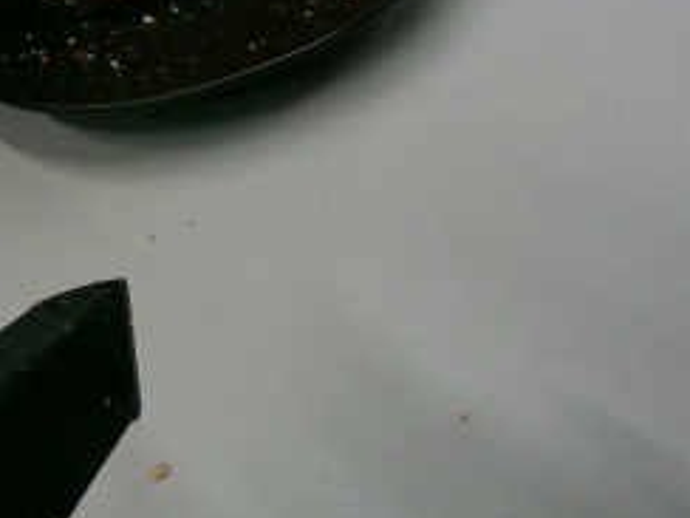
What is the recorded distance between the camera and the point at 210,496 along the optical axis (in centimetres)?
13.2

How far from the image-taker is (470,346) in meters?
0.14

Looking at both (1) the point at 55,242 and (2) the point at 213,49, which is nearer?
(1) the point at 55,242

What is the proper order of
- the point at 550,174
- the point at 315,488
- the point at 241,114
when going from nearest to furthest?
the point at 315,488
the point at 550,174
the point at 241,114

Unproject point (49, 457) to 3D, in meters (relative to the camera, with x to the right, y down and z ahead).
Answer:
(-0.033, 0.023, 0.071)

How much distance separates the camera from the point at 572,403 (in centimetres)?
12.8

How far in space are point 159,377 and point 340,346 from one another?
0.05 m

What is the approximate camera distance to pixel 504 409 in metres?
0.13

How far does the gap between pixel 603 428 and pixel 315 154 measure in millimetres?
115

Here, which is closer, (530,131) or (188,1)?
(530,131)

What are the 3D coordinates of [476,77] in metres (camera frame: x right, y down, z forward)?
(0.044, -0.060, 0.201)

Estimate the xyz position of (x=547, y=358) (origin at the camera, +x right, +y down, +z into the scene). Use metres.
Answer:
(0.045, 0.022, 0.135)

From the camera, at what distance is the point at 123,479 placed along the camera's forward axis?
139 millimetres

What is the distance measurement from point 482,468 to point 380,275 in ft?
0.18

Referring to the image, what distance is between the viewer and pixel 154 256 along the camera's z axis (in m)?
0.18

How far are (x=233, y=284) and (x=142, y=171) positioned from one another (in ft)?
0.21

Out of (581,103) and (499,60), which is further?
(499,60)

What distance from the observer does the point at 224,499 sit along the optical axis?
0.13 meters

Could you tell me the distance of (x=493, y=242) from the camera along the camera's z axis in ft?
0.52

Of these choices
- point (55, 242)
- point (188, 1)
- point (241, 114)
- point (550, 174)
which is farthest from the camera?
point (188, 1)

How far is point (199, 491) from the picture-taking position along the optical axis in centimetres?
13.3

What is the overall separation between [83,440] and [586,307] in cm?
11.0

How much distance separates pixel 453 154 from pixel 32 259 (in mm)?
132
